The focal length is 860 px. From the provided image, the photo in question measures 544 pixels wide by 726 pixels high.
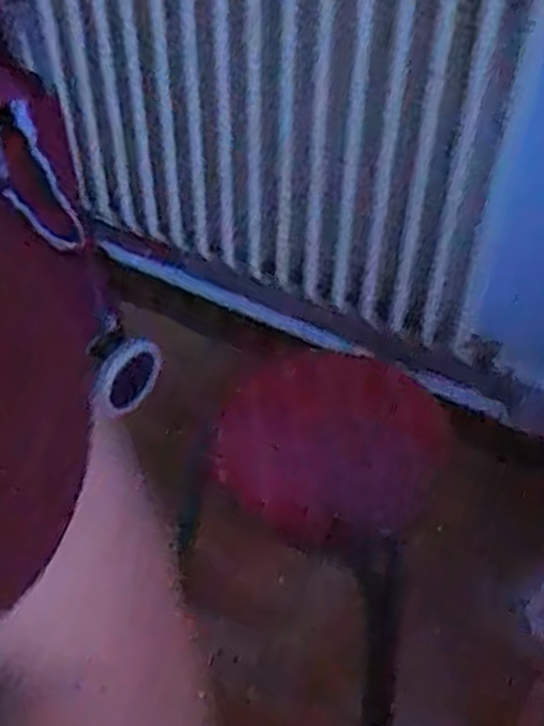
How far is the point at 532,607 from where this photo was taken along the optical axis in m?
1.08

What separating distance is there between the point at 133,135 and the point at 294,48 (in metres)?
0.33

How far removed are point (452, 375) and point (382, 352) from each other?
0.12 meters

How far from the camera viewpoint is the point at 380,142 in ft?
3.73

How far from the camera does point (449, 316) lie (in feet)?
4.07

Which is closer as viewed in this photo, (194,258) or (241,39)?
(241,39)

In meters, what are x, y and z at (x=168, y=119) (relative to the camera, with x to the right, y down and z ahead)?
(-0.152, -0.359, 1.258)

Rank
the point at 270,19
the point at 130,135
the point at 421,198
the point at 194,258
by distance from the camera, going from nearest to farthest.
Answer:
the point at 270,19 < the point at 421,198 < the point at 130,135 < the point at 194,258

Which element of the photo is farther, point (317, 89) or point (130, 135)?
point (130, 135)

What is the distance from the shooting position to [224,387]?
4.628ft

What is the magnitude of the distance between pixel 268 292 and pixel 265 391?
0.569 feet

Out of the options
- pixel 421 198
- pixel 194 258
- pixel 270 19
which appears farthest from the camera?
pixel 194 258

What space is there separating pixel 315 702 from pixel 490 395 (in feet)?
1.64

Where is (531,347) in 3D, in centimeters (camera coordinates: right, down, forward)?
(36.8, -2.2, 120.0)

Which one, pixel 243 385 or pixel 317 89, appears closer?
pixel 317 89

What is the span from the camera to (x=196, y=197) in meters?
1.35

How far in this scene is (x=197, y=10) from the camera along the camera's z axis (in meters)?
1.08

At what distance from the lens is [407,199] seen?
1.17m

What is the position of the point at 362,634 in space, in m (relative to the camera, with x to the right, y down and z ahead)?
(0.123, 0.368, 1.182)

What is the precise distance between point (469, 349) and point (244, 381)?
14.62 inches

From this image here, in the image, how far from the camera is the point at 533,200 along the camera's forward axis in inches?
43.92

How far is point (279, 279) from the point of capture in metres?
1.38

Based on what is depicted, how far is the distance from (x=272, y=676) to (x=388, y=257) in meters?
0.61
